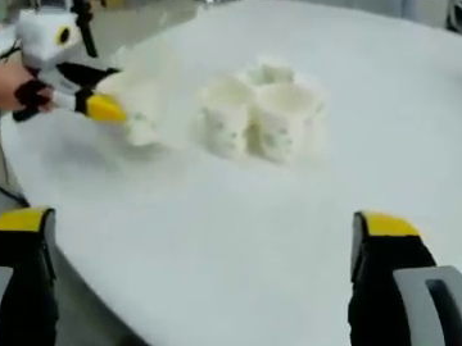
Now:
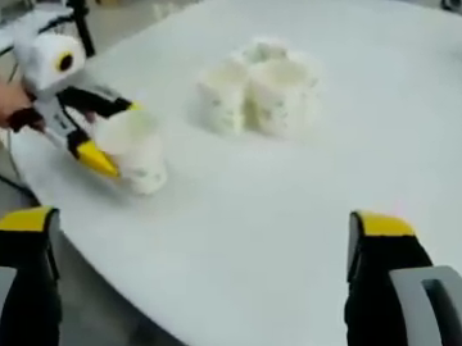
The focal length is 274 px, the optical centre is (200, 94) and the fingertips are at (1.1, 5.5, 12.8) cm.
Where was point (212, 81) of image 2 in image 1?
[215, 102]
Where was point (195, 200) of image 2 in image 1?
[194, 220]
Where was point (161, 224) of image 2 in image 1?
[157, 240]
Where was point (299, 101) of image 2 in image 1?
[304, 128]
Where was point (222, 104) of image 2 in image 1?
[225, 127]
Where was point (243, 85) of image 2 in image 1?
[247, 108]
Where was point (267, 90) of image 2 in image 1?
[271, 116]
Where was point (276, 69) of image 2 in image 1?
[281, 94]
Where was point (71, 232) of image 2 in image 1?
[62, 242]
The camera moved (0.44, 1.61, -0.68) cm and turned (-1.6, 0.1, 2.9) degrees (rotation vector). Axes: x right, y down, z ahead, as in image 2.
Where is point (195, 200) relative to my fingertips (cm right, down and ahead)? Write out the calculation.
In image 1: (194, 220)
Lens distortion: too large to triangulate
Depth by eye ~ 29.3 cm
Right of the camera ~ -0.5 cm
Down from the camera ~ 12.0 cm
From the fingertips = (right, down, depth) - fingertips = (-0.5, 12.0, 29.3) - (1.1, 5.5, 12.8) = (-1.6, 6.5, 16.5) cm
Is that point where the fingertips would close? no
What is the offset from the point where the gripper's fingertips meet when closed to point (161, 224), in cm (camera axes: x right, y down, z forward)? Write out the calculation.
In image 1: (157, 240)
Lens distortion: too large to triangulate
Depth by eye ~ 27.0 cm
Right of the camera ~ -4.2 cm
Down from the camera ~ 14.2 cm
From the fingertips = (right, down, depth) - fingertips = (-4.2, 14.2, 27.0) - (1.1, 5.5, 12.8) = (-5.3, 8.7, 14.2) cm
Is that point where the fingertips would close? no
